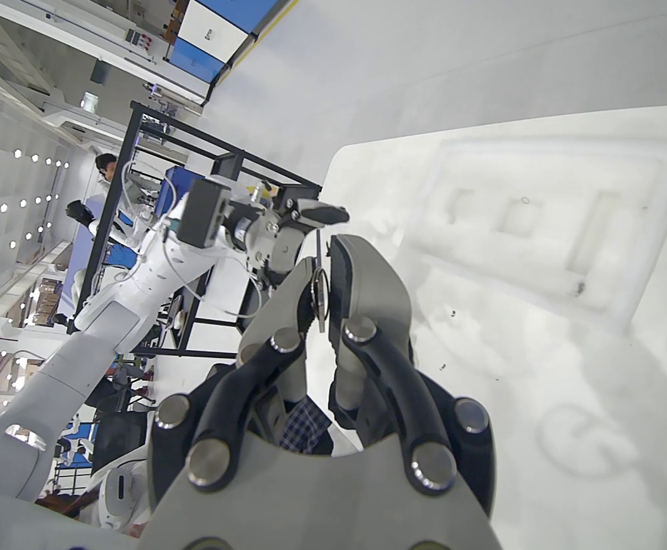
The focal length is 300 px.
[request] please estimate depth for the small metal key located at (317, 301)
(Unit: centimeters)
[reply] 11.3 centimeters
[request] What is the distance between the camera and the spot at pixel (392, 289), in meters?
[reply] 0.097 meters
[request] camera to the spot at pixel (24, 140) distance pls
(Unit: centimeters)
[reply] 433.6 centimeters
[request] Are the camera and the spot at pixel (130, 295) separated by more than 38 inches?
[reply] No
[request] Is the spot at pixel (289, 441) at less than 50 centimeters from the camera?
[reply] No
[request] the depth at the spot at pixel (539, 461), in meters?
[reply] 0.344 meters
